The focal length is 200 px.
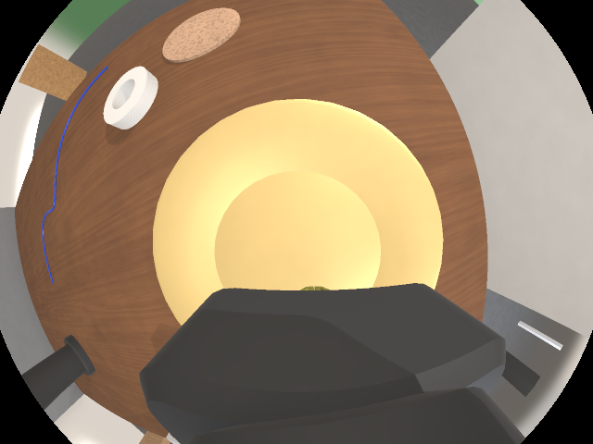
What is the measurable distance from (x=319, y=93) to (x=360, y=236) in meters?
0.104

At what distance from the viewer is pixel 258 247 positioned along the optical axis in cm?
12.3

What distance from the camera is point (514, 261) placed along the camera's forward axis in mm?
269

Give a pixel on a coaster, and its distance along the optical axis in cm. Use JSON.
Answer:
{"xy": [201, 34], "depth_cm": 11.0}

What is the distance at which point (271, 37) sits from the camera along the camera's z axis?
0.375 feet

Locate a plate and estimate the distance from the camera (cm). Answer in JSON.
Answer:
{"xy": [295, 207], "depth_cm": 12.1}

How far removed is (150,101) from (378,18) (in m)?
0.237

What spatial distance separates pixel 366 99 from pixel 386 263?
0.118 m

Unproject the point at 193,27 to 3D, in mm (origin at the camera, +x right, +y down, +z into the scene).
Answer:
(-106, -200, 108)

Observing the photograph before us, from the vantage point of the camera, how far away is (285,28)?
0.113m

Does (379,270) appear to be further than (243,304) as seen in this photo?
Yes

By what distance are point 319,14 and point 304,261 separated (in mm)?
225

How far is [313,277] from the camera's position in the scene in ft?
0.405

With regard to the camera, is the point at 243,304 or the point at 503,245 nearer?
the point at 243,304

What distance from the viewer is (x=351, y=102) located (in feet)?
0.390

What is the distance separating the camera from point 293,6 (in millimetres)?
110

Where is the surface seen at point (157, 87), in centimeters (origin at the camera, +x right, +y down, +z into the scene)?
(-12.7, -12.4, 11.8)

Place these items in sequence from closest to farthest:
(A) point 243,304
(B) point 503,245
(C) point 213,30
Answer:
(A) point 243,304 < (C) point 213,30 < (B) point 503,245

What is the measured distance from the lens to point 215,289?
0.123 meters
